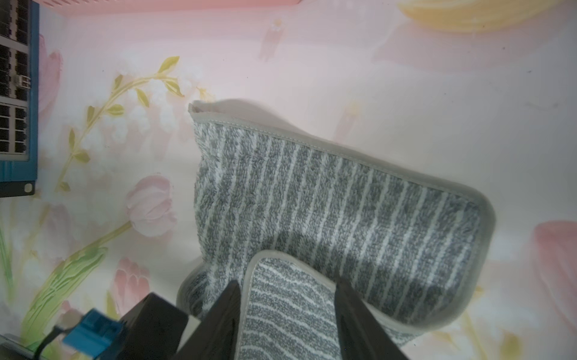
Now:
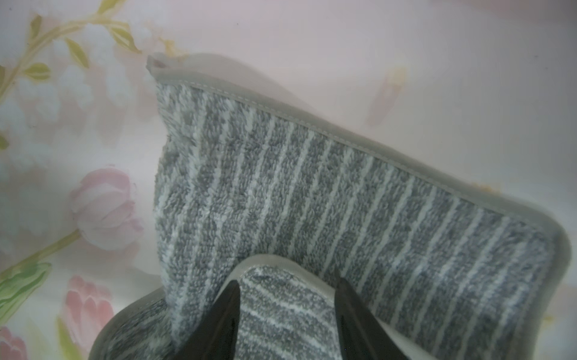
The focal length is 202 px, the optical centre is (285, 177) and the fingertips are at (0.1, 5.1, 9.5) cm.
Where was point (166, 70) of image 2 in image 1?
[200, 113]
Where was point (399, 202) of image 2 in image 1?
[364, 188]
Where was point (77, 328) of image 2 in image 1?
[121, 301]
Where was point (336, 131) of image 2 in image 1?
[314, 143]
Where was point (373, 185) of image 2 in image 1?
[345, 178]
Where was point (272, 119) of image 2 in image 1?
[270, 139]
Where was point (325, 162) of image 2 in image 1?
[309, 165]
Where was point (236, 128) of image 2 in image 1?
[245, 147]
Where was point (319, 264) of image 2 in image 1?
[312, 242]
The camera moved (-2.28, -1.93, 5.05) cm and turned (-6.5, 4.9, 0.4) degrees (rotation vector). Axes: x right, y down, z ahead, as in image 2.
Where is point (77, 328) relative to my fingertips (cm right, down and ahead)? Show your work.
In image 1: (121, 301)
Lens distortion: small
Corrected for the turn = (121, 301) rotated by (6.5, -4.9, -0.4) degrees = (103, 280)
Parallax in y = 280 - 328 = -48 px
Pixels from centre = 280 - 177 = 103 px
Depth = (focal length · move down - pixels from centre · move ahead) / parallax = (202 · (-1.93) - 103 · 5.05) / (-48) = (-389.86 - 520.15) / (-48) = -910.01 / (-48) = 19.0 cm
Right of the camera ≈ -19.6 cm
Down from the camera ≈ 13.3 cm
Offset = (right, down, depth) - fingertips = (-19.6, 13.3, 19.0) - (0.1, 5.1, 9.5) = (-19.7, 8.2, 9.5) cm
Between the fingers? no
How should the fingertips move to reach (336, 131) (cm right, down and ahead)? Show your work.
In image 1: (314, 143)
Lens distortion: small
Corrected for the turn = (314, 143) rotated by (6.5, -4.9, -0.4) degrees = (297, 119)
Parallax in x = 297 - 336 = -39 px
Pixels from centre = 297 - 285 = 12 px
Depth = (focal length · move right - pixels from centre · move ahead) / parallax = (202 · (-2.28) - 12 · 5.05) / (-39) = (-460.56 - 60.6) / (-39) = -521.16 / (-39) = 13.4 cm
Right of the camera ≈ 3.4 cm
Down from the camera ≈ -2.8 cm
Offset = (right, down, depth) - fingertips = (3.4, -2.8, 13.4) - (0.1, 5.1, 9.5) = (3.3, -7.9, 3.9) cm
Between the fingers? no
